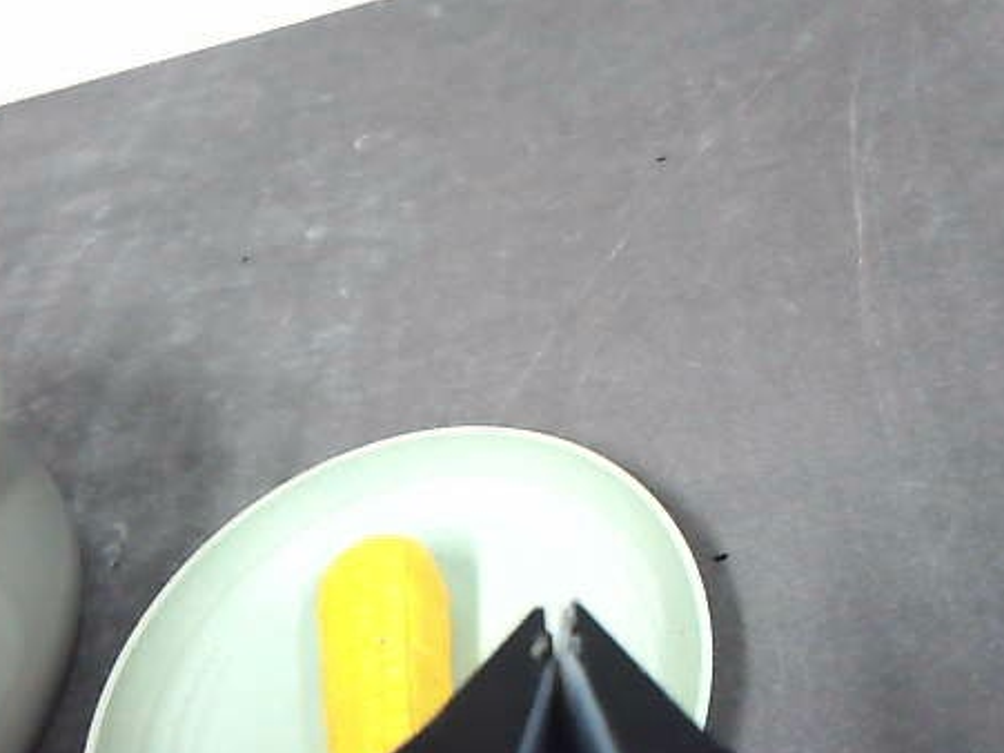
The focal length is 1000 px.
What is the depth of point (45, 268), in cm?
58.8
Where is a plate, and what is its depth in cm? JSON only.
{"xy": [611, 511], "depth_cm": 34.2}
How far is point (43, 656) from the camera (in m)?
0.34
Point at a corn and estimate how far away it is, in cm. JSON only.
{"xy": [381, 653], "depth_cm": 29.6}
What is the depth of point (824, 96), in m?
0.51
